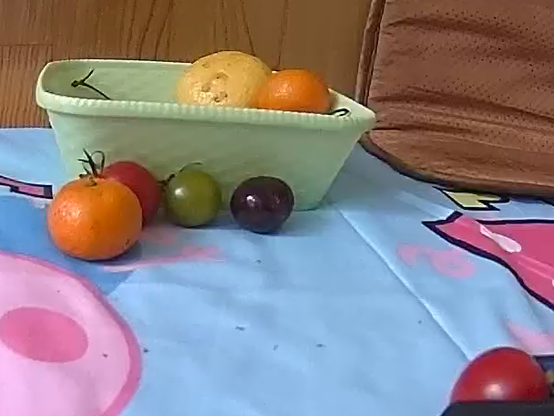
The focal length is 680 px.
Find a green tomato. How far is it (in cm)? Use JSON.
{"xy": [193, 197], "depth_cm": 30.6}
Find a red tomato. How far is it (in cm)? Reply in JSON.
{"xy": [502, 374], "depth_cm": 18.8}
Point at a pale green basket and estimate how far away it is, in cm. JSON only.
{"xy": [142, 127], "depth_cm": 29.8}
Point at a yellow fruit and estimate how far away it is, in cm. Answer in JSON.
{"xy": [229, 78], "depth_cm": 40.1}
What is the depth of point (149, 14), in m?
0.476
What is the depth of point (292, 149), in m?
0.321
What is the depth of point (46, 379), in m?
0.202
